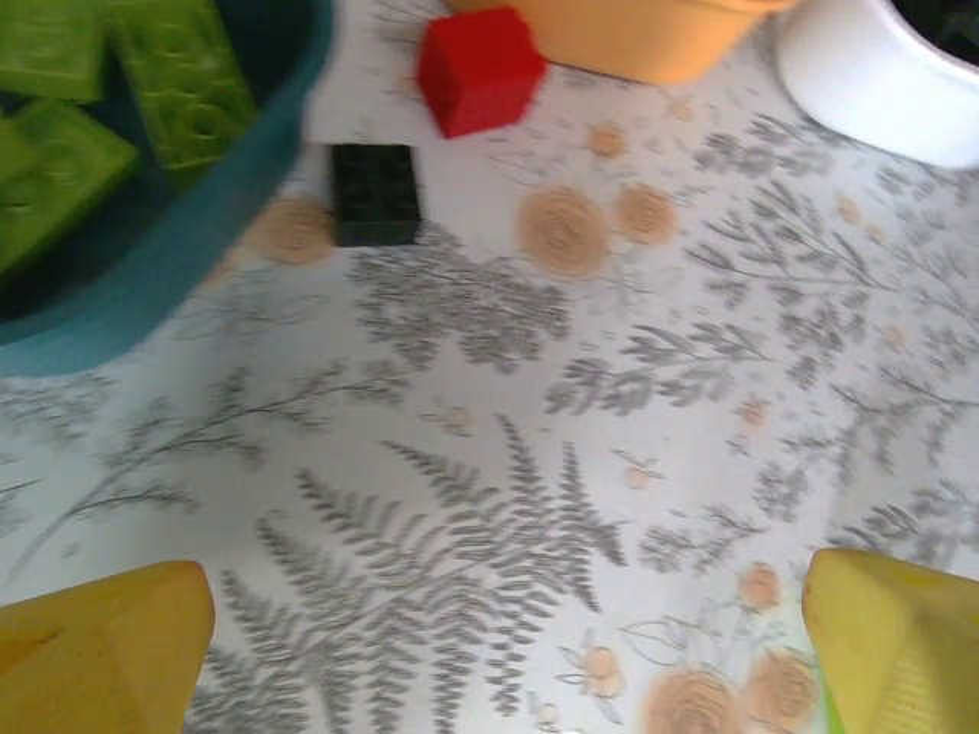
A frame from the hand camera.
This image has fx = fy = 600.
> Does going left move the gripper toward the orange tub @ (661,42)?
No
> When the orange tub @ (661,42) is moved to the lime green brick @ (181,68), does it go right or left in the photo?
left
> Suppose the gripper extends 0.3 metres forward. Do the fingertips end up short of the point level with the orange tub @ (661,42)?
No
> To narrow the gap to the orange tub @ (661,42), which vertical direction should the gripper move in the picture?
up
